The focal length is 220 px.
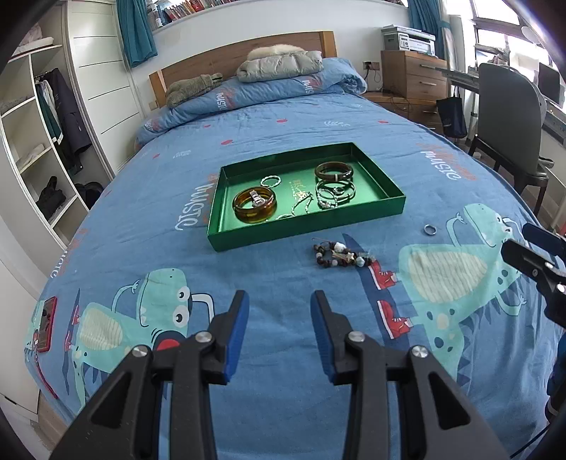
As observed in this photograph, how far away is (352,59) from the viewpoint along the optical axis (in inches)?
52.26

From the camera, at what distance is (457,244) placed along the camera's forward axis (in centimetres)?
24.3

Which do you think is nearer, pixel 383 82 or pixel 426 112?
pixel 426 112

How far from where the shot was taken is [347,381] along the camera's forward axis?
0.066 metres

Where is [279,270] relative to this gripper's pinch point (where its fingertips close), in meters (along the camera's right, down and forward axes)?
(0.000, 0.006, 0.146)

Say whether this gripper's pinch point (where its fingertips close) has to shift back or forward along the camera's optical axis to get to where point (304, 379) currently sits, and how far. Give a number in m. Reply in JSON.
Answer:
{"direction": "forward", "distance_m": 0.052}

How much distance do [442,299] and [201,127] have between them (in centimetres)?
116.8

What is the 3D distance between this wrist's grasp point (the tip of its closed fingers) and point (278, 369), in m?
0.118

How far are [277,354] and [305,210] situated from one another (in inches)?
8.66

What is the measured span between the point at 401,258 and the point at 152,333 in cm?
35.0

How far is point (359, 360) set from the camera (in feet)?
0.217

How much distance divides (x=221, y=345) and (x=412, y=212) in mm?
337

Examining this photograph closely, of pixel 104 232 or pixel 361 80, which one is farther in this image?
pixel 361 80

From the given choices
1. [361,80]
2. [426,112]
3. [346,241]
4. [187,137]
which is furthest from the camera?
[426,112]

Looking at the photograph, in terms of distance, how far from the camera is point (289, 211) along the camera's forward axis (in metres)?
0.348

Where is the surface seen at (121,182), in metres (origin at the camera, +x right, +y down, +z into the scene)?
(-0.660, -0.233, 0.708)

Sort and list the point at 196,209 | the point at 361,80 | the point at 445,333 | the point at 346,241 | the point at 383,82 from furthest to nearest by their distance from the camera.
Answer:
1. the point at 383,82
2. the point at 361,80
3. the point at 196,209
4. the point at 346,241
5. the point at 445,333

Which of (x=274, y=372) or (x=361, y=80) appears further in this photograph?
(x=361, y=80)

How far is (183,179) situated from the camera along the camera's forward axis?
523 mm

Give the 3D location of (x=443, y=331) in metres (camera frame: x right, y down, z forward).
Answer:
(0.186, 0.106, 0.177)

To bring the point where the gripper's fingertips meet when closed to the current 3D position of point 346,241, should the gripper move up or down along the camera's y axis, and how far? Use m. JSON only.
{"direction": "up", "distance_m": 0.031}

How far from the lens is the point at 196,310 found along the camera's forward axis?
0.844 ft

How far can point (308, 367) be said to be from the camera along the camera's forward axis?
7.50 inches

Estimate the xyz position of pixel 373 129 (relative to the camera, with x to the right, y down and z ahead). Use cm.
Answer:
(30.3, -35.2, 59.5)

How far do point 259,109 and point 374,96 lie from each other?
3.223 ft

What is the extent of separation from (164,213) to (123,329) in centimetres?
26.2

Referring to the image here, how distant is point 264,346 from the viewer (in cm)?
21.4
